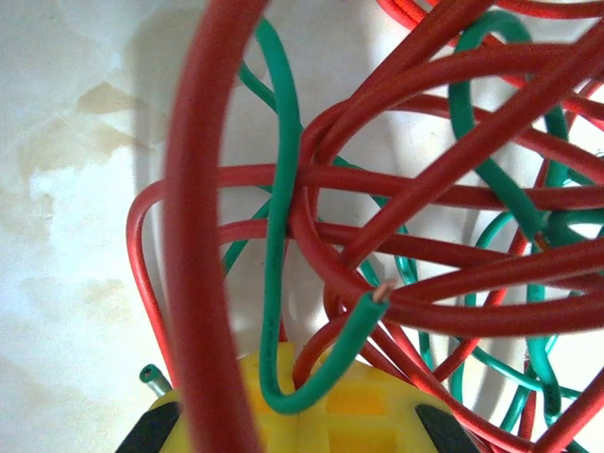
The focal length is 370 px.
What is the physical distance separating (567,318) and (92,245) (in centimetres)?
9.5

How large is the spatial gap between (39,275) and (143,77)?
0.06m

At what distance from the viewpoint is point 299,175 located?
0.07 m

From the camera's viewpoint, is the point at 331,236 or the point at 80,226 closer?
the point at 331,236

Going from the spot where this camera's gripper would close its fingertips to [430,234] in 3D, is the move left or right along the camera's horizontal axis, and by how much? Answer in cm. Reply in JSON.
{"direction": "right", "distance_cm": 3.8}

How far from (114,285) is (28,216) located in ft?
0.08

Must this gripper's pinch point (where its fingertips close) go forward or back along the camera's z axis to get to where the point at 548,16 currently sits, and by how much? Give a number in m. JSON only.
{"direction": "forward", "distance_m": 0.020}

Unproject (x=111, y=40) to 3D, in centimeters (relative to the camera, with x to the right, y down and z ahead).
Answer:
(-4.6, -4.7, 9.1)

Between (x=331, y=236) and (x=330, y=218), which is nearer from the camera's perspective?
(x=331, y=236)

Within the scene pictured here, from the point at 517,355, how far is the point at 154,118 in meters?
0.12

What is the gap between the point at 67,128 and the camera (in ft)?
0.29

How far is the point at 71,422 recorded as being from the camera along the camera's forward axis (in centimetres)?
9.0

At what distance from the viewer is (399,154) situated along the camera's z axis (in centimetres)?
10.6

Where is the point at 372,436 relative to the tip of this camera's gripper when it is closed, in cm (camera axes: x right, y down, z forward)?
(1.1, -0.1, -3.5)

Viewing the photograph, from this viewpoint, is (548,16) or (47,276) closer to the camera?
(47,276)

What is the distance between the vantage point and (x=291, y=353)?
8.5cm

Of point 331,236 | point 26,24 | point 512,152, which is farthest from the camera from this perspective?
point 512,152

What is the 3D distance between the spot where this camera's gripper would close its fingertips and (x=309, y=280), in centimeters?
2.2

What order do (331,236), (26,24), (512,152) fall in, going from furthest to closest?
(512,152) → (26,24) → (331,236)

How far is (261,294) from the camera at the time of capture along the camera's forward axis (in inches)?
3.86

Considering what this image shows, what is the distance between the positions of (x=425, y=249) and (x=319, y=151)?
2.5 cm

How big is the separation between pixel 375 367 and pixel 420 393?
0.01m

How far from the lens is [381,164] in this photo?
105 millimetres

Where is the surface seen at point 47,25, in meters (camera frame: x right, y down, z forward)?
(-0.060, -0.049, 0.088)

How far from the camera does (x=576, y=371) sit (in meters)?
0.12

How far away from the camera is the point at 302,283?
0.10 metres

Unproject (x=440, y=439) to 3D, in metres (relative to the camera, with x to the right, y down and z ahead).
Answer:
(0.021, 0.031, 0.054)
